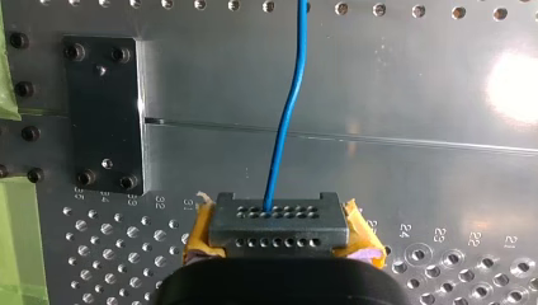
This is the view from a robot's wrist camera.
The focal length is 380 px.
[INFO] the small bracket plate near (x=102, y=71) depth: 0.236 meters
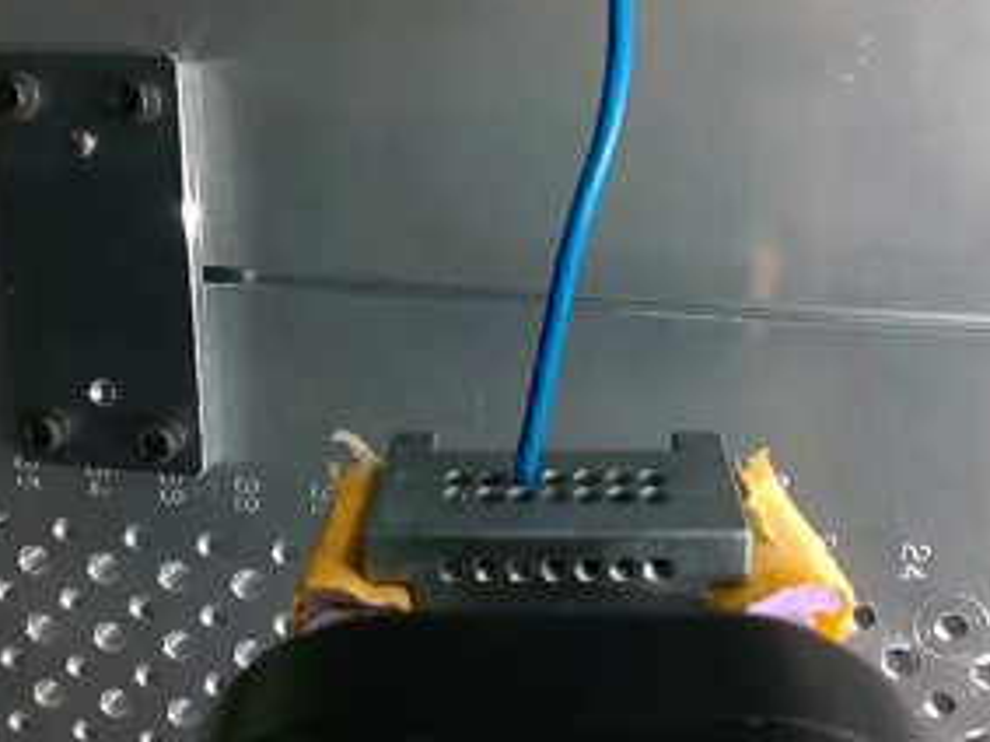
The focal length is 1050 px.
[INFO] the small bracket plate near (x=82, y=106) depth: 0.240 meters
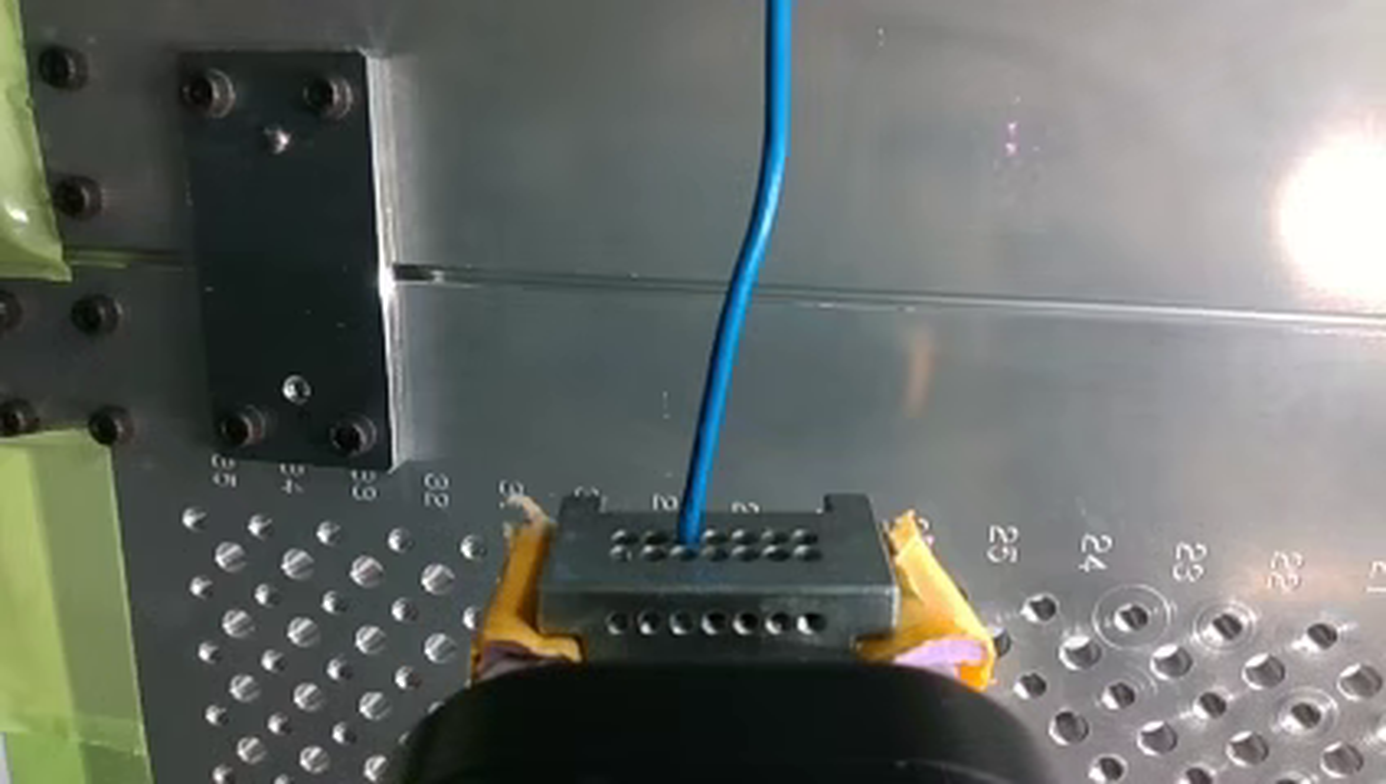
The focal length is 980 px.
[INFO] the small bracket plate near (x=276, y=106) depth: 0.228 meters
